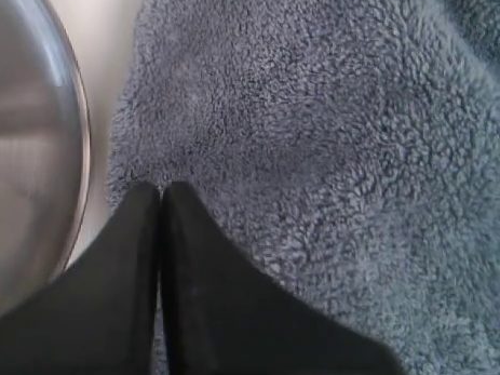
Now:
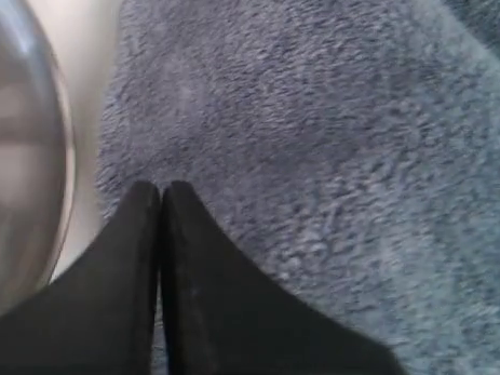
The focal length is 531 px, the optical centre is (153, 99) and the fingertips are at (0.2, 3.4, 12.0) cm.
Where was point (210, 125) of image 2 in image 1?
[214, 131]
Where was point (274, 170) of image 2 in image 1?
[268, 178]
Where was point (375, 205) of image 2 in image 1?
[354, 218]
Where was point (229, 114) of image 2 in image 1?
[233, 121]
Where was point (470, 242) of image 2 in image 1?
[445, 256]
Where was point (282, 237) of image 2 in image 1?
[266, 243]
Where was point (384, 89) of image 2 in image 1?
[379, 105]
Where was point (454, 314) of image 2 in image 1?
[426, 323]
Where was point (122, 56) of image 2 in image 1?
[135, 63]
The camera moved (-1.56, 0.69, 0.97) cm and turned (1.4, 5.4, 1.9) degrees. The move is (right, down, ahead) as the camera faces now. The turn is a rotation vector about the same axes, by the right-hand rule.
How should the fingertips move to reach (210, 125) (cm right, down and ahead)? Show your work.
In image 1: (214, 131)
Lens distortion: small
With the camera's turn undone = (214, 131) rotated by (-1.4, -5.4, -1.9) degrees = (165, 143)
Parallax in x = 165 - 210 = -45 px
Pixels from centre = 165 - 153 = 12 px
Depth = (focal length · move right - pixels from centre · move ahead) / parallax = (531 · (-1.56) - 12 · 0.97) / (-45) = (-828.36 - 11.64) / (-45) = -840 / (-45) = 18.7 cm
Right of the camera = (x - centre x) · depth / focal length = (210 - 153) · 18.7 / 531 = 2.0 cm
Down from the camera = (y - centre y) · depth / focal length = (125 - 99) · 18.7 / 531 = 0.9 cm
Offset = (right, down, depth) - fingertips = (2.0, 0.9, 18.7) - (0.2, 3.4, 12.0) = (1.8, -2.5, 6.7) cm
Would closing now pinch that exact spot? no
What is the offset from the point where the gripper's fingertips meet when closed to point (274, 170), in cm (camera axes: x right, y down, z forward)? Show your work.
In image 1: (268, 178)
Lens distortion: small
With the camera's turn undone = (268, 178) rotated by (-1.4, -5.4, -1.9) degrees = (220, 187)
Parallax in x = 220 - 274 = -54 px
Pixels from centre = 220 - 153 = 67 px
Depth = (focal length · move right - pixels from centre · move ahead) / parallax = (531 · (-1.56) - 67 · 0.97) / (-54) = (-828.36 - 64.99) / (-54) = -893.35 / (-54) = 16.5 cm
Right of the camera = (x - centre x) · depth / focal length = (274 - 153) · 16.5 / 531 = 3.8 cm
Down from the camera = (y - centre y) · depth / focal length = (170 - 99) · 16.5 / 531 = 2.2 cm
Offset = (right, down, depth) - fingertips = (3.8, 2.2, 16.5) - (0.2, 3.4, 12.0) = (3.6, -1.2, 4.5) cm
Would closing now pinch that exact spot? no
